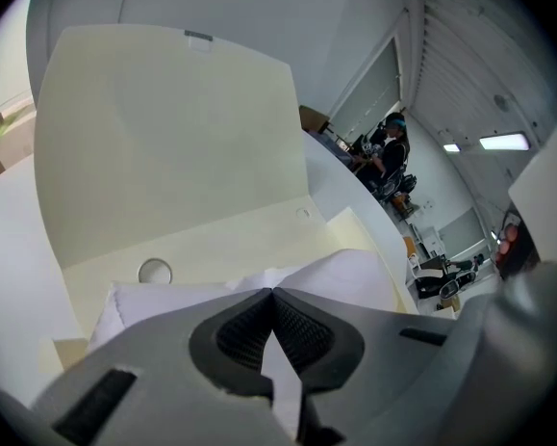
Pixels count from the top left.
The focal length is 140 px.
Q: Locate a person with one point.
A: (390, 150)
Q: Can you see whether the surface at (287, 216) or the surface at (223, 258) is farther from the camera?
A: The surface at (287, 216)
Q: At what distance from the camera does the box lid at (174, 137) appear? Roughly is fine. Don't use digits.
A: Ninety-seven millimetres
